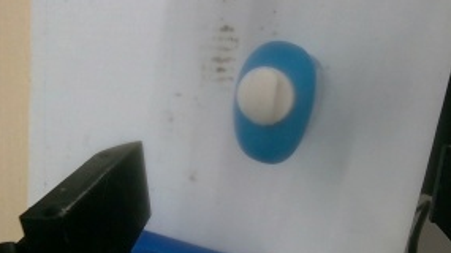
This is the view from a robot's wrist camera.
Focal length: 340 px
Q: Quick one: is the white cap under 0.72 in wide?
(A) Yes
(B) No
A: B
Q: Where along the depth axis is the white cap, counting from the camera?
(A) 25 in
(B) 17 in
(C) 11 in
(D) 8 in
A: D
